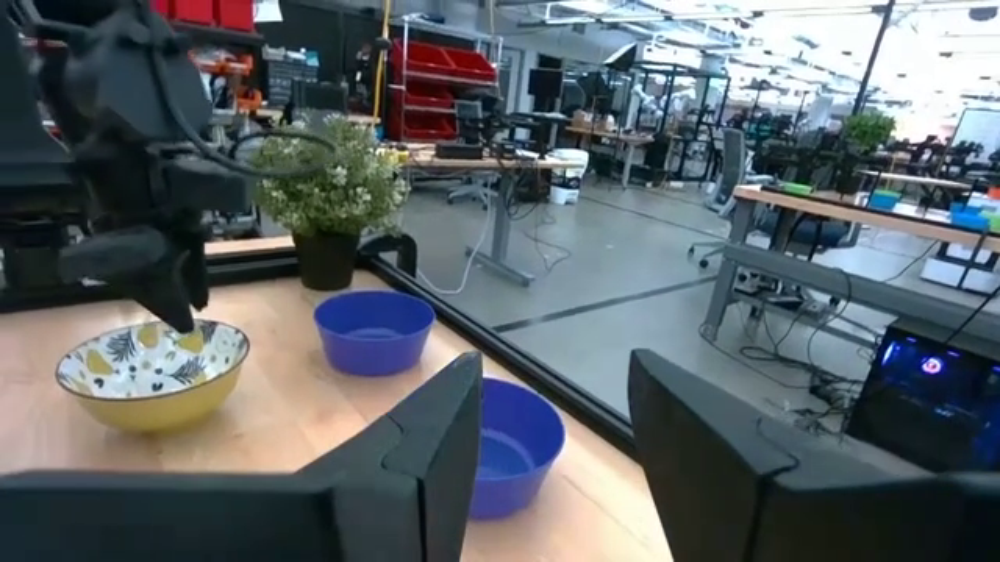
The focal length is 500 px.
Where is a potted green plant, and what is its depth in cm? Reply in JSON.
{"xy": [332, 203], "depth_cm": 57.8}
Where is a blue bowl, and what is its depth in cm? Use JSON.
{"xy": [372, 322], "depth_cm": 56.1}
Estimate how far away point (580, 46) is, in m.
5.408
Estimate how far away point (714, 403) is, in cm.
7.7
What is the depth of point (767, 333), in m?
2.859
